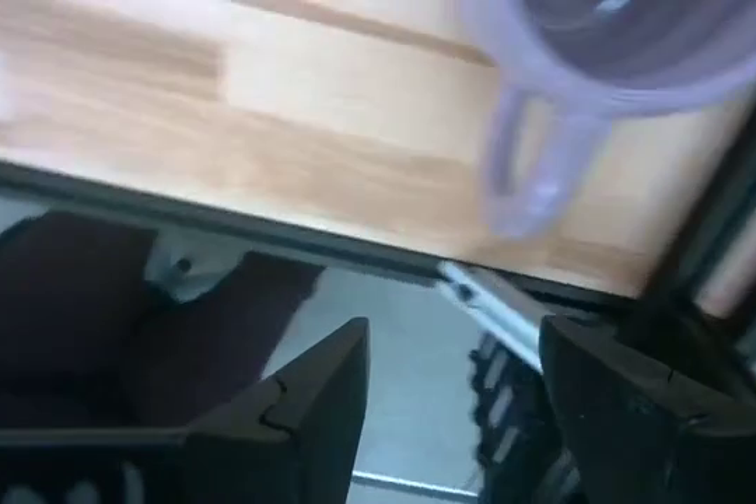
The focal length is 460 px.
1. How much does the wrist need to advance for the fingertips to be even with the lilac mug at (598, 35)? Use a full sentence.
Along where the gripper points, the separation between its tips and the lilac mug at (598, 35) is 103 mm.
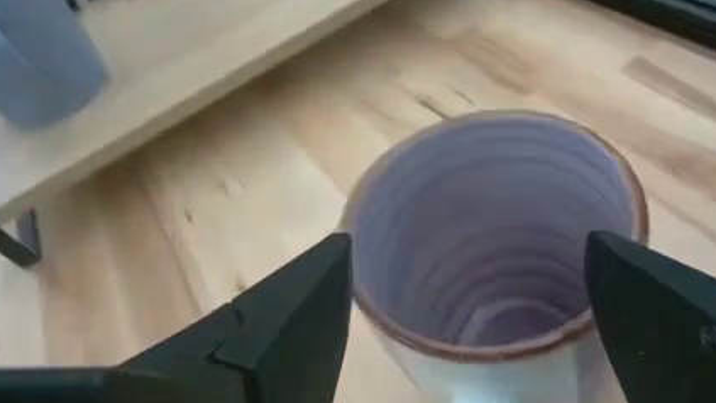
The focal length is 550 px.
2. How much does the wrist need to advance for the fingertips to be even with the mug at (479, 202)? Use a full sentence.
Along where the gripper points, the separation between its tips and the mug at (479, 202) is 85 mm.
